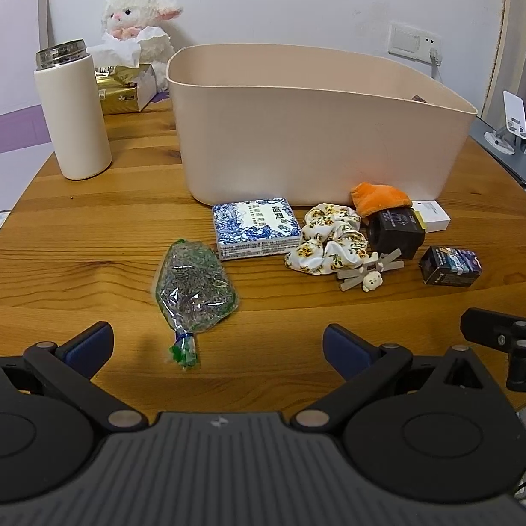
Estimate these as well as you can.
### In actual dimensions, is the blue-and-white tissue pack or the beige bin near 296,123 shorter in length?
The blue-and-white tissue pack

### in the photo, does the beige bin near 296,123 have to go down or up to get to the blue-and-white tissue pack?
Down

